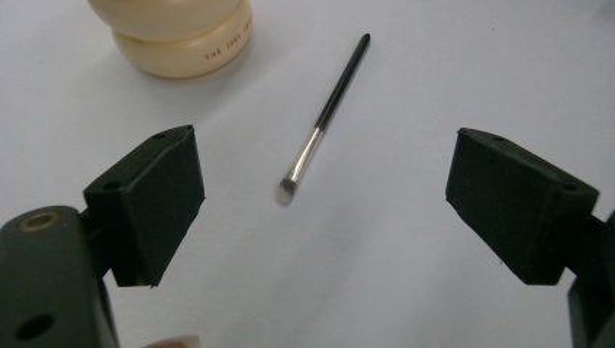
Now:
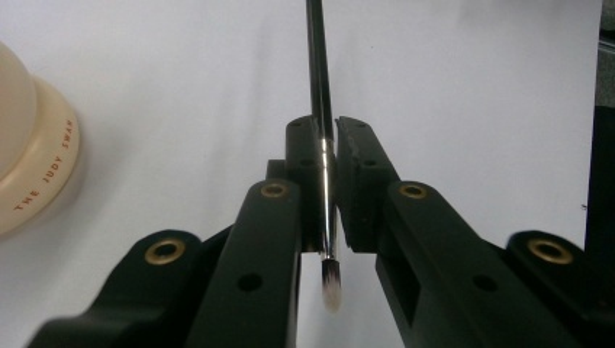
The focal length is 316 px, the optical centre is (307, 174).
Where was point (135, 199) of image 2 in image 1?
[275, 83]
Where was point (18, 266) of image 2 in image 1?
[187, 101]
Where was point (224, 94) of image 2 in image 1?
[359, 34]
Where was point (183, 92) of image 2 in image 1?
[329, 25]
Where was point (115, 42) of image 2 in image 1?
out of view
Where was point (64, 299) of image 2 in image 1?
[210, 130]
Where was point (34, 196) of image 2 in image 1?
[218, 53]
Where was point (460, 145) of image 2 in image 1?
[557, 120]
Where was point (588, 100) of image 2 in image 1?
out of view
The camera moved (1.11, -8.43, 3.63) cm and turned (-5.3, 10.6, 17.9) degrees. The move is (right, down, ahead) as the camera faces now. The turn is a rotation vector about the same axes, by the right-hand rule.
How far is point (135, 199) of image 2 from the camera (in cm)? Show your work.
In image 1: (275, 83)
Lens distortion: small
Without the rotation = (275, 83) rotated by (5.3, -10.6, -17.9) degrees = (179, 71)
Shift in y = 71 − 199 = -128 px
Pixels from centre = 71 − 174 = -103 px
Depth = (focal length × move down − pixels from centre × move ahead) ÷ shift = (316 × (-8.43) − (-103) × 3.63) ÷ (-128) = (-2663.88 − (-373.89)) ÷ (-128) = -2289.99 ÷ (-128) = 17.9 cm
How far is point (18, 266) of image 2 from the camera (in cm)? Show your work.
In image 1: (187, 101)
Lens distortion: small
Without the rotation = (187, 101) rotated by (5.3, -10.6, -17.9) degrees = (87, 117)
Shift in y = 117 − 266 = -149 px
Pixels from centre = 117 − 174 = -57 px
Depth = (focal length × move down − pixels from centre × move ahead) ÷ shift = (316 × (-8.43) − (-57) × 3.63) ÷ (-149) = (-2663.88 − (-206.91)) ÷ (-149) = -2456.97 ÷ (-149) = 16.5 cm
